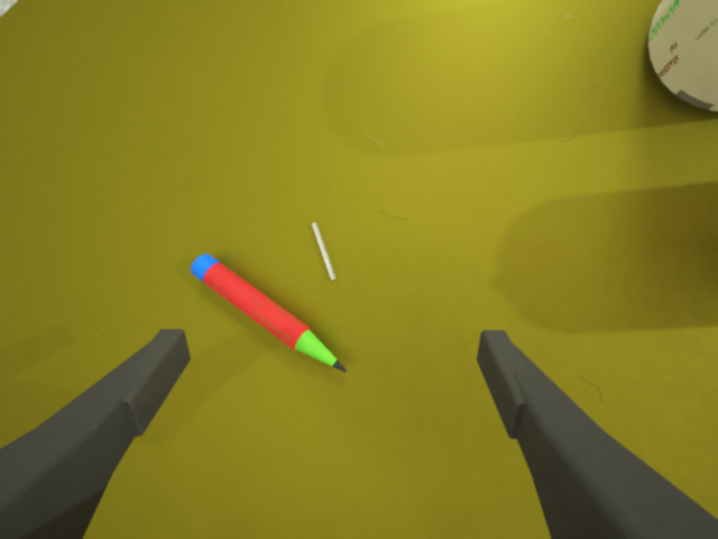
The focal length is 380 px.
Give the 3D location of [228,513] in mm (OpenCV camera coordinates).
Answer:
(-80, 149, 234)

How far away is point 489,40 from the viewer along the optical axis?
20.8 centimetres

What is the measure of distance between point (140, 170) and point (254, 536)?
9.54 inches

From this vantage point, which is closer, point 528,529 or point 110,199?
point 528,529

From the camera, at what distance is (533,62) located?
202mm

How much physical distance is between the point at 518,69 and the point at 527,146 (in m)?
0.04

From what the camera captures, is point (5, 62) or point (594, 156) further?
point (5, 62)

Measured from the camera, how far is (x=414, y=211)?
0.21 m

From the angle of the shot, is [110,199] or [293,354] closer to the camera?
[293,354]

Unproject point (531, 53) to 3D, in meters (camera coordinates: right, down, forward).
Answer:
(0.091, -0.114, 0.202)

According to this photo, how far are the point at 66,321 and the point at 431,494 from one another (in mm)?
264

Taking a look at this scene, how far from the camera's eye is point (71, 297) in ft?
0.88

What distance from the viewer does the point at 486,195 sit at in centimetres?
20.5

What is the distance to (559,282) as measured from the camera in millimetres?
196

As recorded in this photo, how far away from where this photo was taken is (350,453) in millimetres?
218

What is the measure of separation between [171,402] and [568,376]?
23.4 centimetres

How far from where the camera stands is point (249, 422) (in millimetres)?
233
